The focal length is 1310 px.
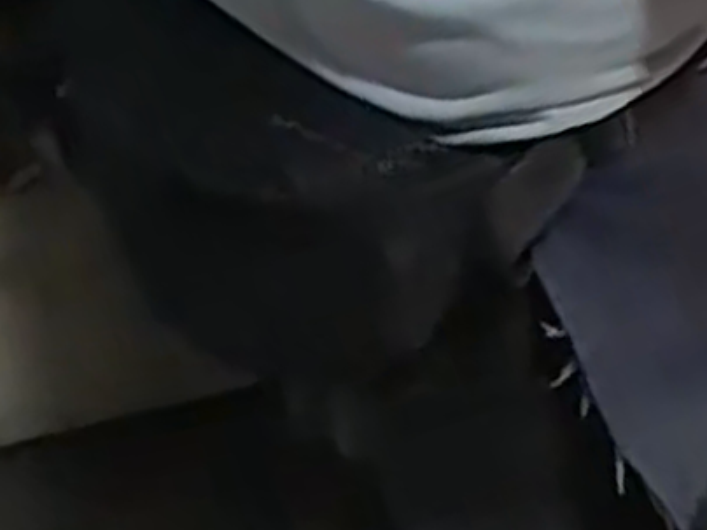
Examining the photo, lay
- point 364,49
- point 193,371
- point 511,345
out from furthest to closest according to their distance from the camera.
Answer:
point 193,371 → point 511,345 → point 364,49

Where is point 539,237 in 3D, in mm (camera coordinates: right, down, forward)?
(74, -11, 518)

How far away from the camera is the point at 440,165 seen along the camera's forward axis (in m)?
0.503

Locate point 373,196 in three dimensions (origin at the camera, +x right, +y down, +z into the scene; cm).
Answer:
(0.8, -2.6, 50.8)

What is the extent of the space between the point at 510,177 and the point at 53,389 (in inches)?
42.40

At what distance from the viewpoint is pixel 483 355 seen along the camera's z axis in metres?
0.560

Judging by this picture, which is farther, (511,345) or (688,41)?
(511,345)

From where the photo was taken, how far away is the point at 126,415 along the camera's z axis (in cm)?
151.0

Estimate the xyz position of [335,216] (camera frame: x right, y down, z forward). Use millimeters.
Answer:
(-7, -19, 511)

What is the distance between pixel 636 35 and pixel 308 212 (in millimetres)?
143

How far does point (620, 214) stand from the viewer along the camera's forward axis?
0.527 metres

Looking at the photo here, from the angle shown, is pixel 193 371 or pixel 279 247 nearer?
pixel 279 247

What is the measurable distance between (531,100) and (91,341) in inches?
39.94

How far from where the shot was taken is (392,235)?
0.517 m

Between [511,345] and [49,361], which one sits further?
[49,361]

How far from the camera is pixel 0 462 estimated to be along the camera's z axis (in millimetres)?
1568

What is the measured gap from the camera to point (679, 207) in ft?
1.764

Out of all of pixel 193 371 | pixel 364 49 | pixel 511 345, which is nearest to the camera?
pixel 364 49

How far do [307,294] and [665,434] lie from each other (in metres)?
0.171

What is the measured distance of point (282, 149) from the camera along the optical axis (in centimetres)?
52.5

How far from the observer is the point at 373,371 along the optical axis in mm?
567

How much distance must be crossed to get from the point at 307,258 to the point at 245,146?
5.2 cm

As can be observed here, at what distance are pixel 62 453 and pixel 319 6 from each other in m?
1.122
